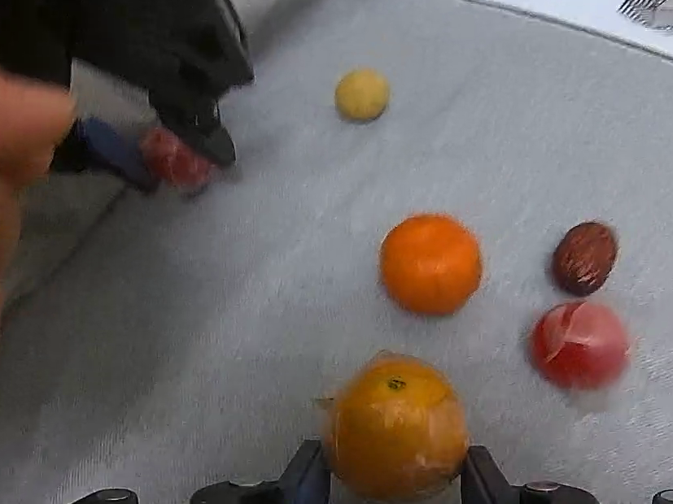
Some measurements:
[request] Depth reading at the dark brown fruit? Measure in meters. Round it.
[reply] About 0.22m.
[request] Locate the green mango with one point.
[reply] Can't see any green mango.
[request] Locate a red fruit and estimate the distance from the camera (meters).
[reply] column 579, row 345, 0.19m
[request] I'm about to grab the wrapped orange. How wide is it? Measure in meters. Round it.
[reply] About 0.03m.
